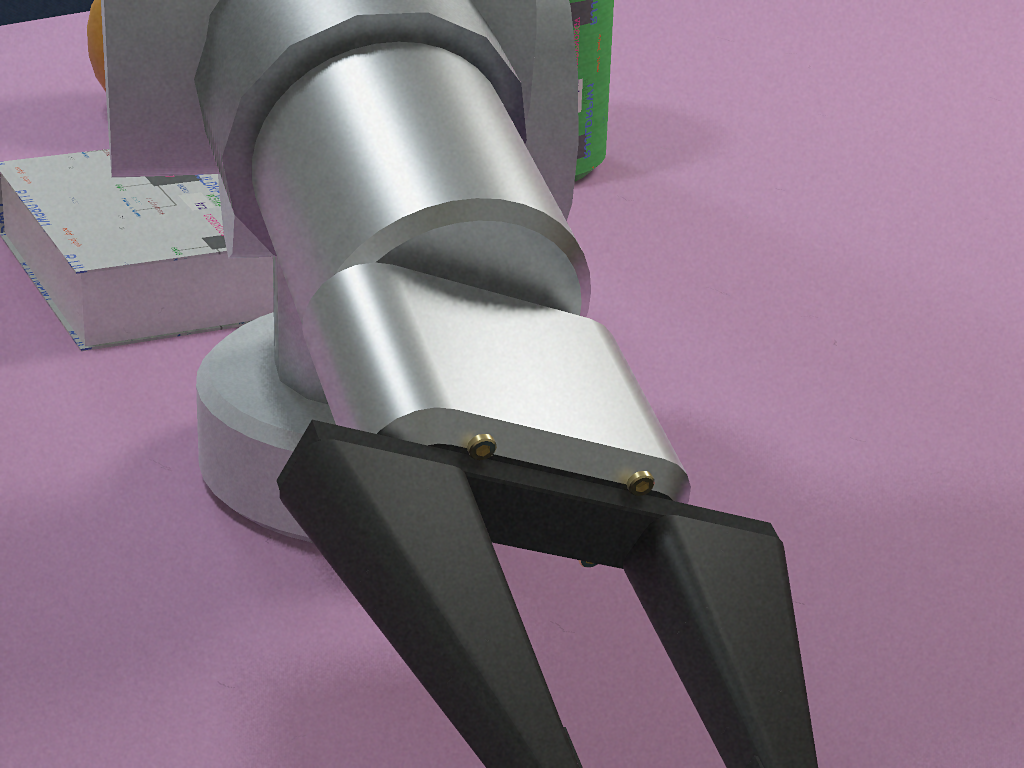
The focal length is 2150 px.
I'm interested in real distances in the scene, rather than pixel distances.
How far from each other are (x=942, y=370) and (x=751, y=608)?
0.397 meters

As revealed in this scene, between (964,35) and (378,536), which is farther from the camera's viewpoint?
(964,35)

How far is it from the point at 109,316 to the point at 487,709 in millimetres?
453

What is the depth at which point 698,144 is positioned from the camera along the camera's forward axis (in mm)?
968

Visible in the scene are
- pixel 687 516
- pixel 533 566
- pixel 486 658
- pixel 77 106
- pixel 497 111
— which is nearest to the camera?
pixel 486 658

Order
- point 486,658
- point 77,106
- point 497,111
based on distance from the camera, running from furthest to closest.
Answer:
1. point 77,106
2. point 497,111
3. point 486,658

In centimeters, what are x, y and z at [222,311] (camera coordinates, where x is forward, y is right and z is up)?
(76.5, -10.3, 2.6)

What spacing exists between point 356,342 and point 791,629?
9.2cm

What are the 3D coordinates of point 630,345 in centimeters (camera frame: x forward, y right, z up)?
(76.5, 4.2, 1.4)

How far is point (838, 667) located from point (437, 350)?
0.779 feet

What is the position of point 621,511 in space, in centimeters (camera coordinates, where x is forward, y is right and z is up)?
(38.0, 1.9, -2.3)

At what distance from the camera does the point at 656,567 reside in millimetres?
379

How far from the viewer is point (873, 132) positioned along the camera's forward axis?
99.1 centimetres

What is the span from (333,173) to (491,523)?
8.5 centimetres

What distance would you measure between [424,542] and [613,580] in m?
0.281

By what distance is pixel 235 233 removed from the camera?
0.597 m

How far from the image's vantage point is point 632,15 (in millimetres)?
1159

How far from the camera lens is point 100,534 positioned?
63.0 centimetres

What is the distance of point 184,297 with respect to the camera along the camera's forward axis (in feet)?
2.482

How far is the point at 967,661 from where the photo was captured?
58.3 cm

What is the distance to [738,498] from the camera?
2.176ft

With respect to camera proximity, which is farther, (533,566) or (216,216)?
(216,216)

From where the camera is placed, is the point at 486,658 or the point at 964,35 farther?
the point at 964,35
